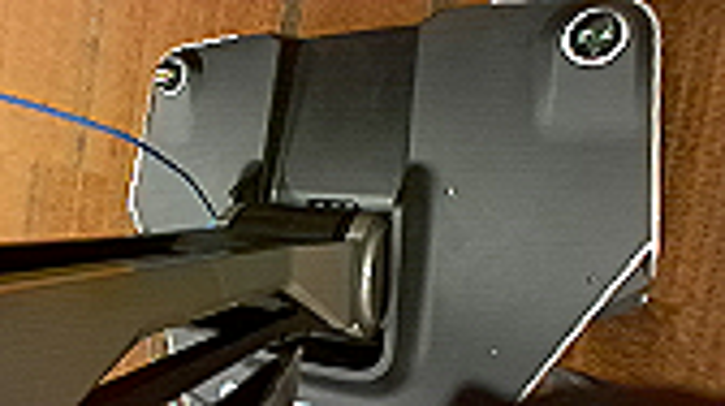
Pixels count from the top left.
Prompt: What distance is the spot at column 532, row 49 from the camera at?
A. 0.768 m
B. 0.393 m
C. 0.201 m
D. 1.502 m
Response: B

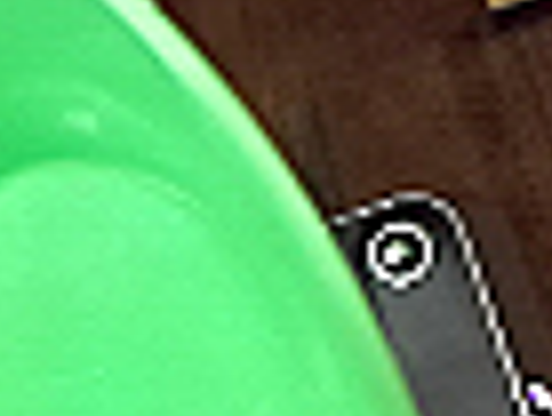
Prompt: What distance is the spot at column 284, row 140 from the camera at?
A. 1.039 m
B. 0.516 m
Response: A

